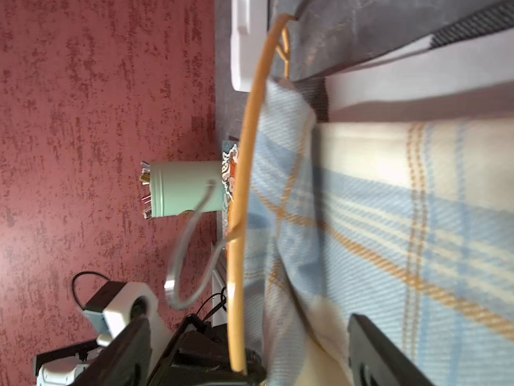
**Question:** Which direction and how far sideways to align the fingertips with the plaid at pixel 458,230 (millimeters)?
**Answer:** Right 97 mm.

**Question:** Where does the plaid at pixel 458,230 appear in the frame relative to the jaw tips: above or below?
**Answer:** Above.

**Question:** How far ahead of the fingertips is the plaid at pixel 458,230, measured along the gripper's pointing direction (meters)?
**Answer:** Approximately 0.039 m.

